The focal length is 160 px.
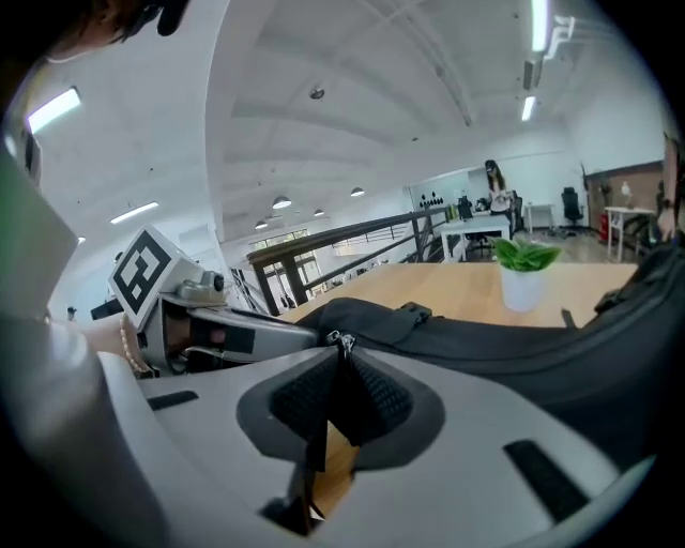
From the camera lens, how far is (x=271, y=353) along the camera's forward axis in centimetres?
11.2

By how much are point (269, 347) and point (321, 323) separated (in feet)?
0.187

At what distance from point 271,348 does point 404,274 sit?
642 millimetres

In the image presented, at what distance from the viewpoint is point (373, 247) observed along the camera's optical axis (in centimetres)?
653.3

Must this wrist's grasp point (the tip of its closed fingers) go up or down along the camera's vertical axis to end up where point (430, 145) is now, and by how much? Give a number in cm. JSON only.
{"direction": "up", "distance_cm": 427.7}

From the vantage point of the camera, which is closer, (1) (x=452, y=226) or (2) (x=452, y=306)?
(2) (x=452, y=306)

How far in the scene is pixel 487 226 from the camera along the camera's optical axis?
1.369 meters

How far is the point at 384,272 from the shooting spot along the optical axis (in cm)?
77.3

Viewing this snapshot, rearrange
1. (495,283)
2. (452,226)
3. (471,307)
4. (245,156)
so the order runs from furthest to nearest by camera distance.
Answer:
(245,156)
(452,226)
(495,283)
(471,307)

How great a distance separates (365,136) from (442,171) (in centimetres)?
289.3

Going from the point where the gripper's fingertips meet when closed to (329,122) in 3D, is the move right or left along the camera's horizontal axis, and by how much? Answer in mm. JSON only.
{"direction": "left", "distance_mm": 356}

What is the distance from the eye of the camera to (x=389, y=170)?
573.9 centimetres

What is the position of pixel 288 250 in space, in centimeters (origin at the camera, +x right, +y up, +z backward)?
(-25.8, 8.4, -71.5)

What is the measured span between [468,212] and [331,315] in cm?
353.8

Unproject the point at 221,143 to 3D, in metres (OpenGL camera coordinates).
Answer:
(-1.132, 1.150, -1.032)

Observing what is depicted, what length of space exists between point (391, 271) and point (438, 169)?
601.2 cm

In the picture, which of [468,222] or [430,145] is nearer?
[468,222]

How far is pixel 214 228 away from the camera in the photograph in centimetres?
374.6

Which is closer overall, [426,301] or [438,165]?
[426,301]

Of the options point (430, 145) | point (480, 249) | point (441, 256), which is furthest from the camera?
point (430, 145)

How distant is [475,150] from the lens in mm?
3389

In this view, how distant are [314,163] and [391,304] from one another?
18.107 ft

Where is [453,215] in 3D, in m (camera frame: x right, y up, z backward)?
(2.039, 1.007, -2.615)

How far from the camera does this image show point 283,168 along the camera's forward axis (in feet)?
13.904

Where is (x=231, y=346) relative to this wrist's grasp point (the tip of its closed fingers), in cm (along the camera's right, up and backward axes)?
(-7.8, -0.5, 0.6)

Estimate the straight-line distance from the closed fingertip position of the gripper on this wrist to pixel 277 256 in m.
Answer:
0.658

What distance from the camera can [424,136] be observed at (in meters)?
4.234
